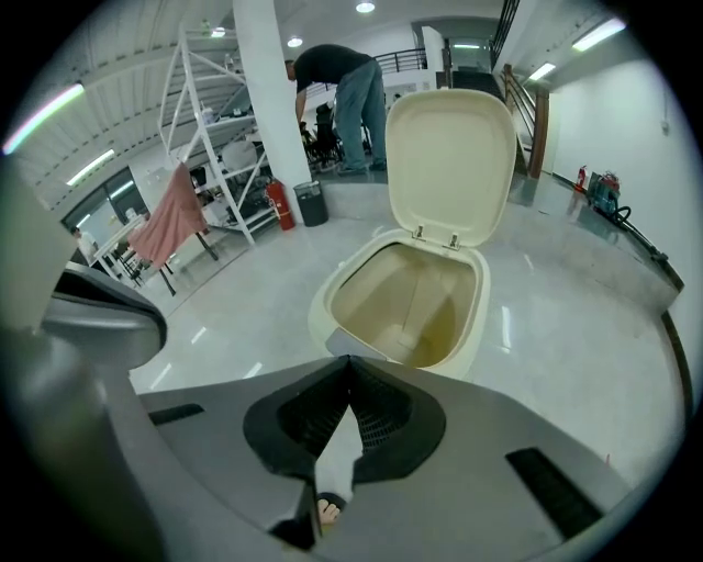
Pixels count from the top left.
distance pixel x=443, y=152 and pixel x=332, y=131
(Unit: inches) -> ~126.2in
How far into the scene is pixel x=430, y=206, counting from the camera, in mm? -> Maybe 265mm.
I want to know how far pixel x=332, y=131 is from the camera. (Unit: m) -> 2.293m, roughly.
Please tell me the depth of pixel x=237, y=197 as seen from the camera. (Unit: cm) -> Maybe 173.7cm.
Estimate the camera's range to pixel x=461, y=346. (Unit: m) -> Approximately 0.148m.
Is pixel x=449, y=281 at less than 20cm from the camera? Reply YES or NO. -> NO
